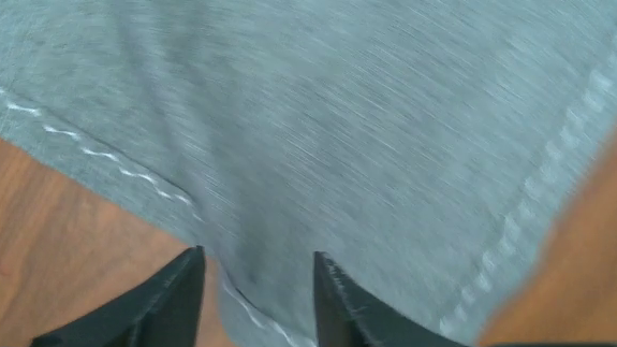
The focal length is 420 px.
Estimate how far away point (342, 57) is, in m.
0.220
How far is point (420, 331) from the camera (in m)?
0.081
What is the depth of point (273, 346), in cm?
24.0
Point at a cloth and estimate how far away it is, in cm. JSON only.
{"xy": [384, 100], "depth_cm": 22.3}
